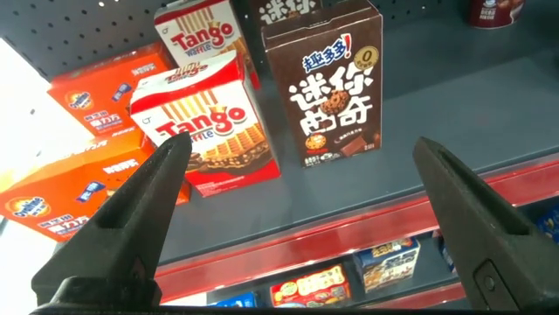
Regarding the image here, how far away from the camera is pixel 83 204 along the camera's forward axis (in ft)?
1.016

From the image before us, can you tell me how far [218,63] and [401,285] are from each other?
58.0 cm

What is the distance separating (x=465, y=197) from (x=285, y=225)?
0.701 ft

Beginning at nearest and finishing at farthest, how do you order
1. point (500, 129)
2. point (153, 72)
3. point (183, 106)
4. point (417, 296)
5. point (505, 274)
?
point (505, 274) < point (183, 106) < point (500, 129) < point (153, 72) < point (417, 296)

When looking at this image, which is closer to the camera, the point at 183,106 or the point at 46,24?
the point at 183,106

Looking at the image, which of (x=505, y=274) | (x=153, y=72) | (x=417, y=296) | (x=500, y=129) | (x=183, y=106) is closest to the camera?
(x=505, y=274)

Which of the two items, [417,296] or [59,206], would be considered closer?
[59,206]

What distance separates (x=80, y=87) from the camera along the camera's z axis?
390 millimetres

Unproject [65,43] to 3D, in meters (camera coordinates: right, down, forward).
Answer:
(-0.281, -0.156, 0.386)

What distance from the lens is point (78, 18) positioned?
0.368 meters

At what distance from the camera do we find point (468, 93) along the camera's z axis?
1.131 ft

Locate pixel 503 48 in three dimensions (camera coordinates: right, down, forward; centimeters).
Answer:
(29.1, -14.6, 37.7)

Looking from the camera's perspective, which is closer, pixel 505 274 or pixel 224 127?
pixel 505 274

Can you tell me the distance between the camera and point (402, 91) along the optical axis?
1.219 feet

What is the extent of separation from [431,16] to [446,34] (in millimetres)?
56

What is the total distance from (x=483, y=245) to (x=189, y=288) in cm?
29.1

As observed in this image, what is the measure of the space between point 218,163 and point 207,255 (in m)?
0.093

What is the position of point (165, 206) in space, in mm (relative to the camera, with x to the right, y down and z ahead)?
(-40, 16, 103)

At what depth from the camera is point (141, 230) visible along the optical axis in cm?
8.4

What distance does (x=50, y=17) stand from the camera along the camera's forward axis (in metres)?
0.362

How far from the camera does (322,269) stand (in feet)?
1.892

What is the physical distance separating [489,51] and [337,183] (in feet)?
0.916

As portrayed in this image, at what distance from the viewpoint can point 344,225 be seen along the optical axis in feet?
0.932
